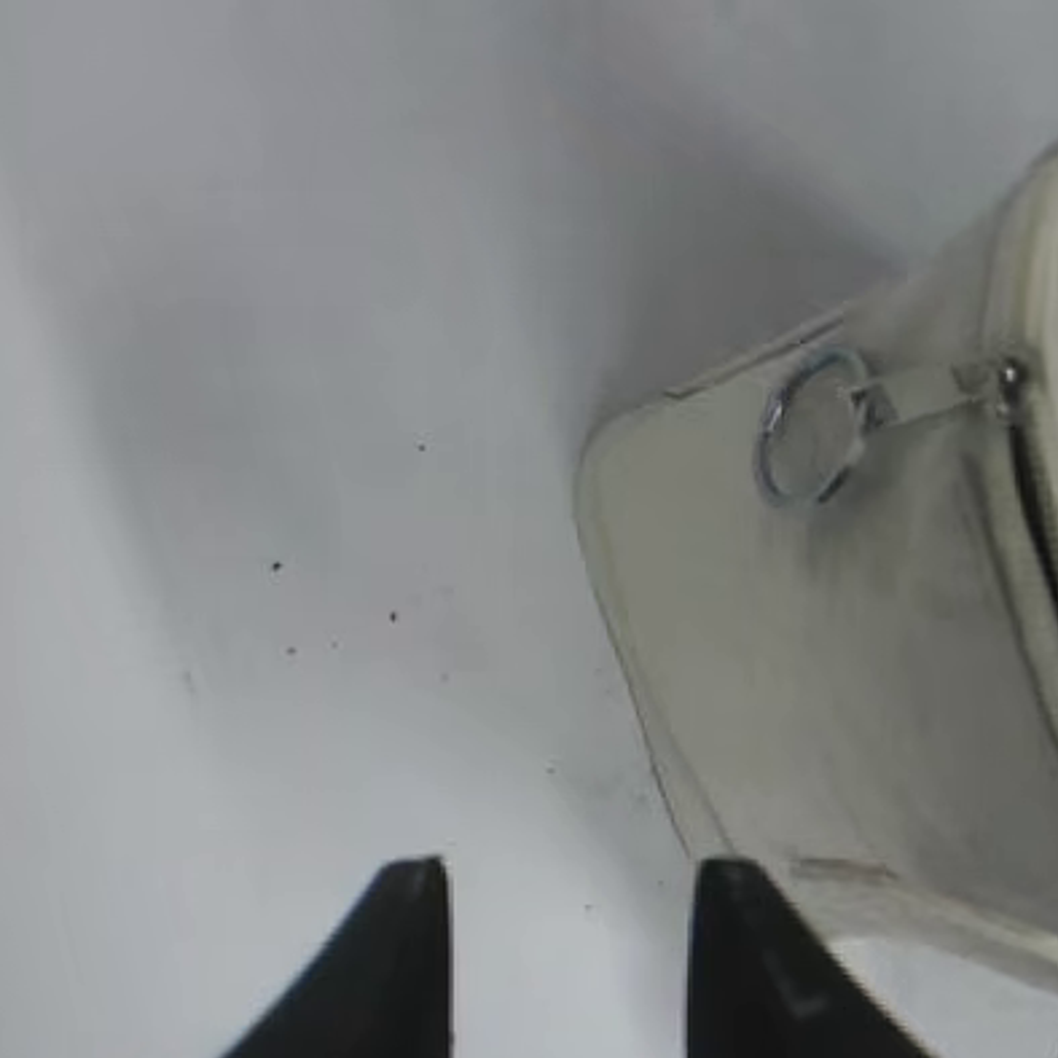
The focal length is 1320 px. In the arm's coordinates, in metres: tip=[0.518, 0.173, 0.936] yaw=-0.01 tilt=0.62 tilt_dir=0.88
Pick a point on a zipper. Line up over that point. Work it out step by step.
Zipper: pixel (1037, 511)
Where the gripper would land: (226, 845)
Gap right in the picture ≈ 0.088 m
Gap up in the picture ≈ 0.056 m
Picture right, in the arm's axes = (cos(yaw), sin(yaw)) = (cos(-0.01), sin(-0.01)) = (1.000, -0.010)
Picture up, in the arm's axes = (-sin(yaw), cos(yaw)) = (0.010, 1.000)
Move = gap right × picture right + gap up × picture up = 0.088 × (1.000, -0.010) + 0.056 × (0.010, 1.000) = (0.089, 0.055) m
New position = tip + move = (0.518, 0.173) + (0.089, 0.055) = (0.607, 0.228) m
Length of the move = √(0.089² + 0.055²) = 0.105 m
Lined up to begin with (within 0.02 m)? 0.105 ≥ 0.02, so no
